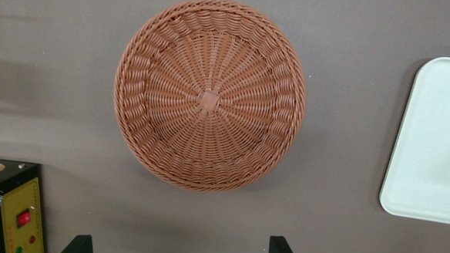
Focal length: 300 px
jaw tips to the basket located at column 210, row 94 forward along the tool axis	346 mm
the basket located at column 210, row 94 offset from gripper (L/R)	23 mm right
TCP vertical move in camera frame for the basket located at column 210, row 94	up
